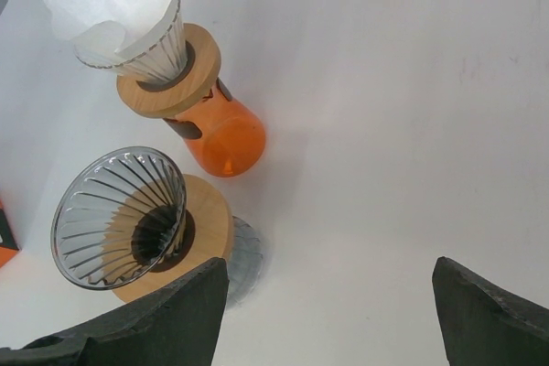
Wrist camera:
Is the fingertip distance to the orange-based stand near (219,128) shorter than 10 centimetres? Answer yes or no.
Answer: No.
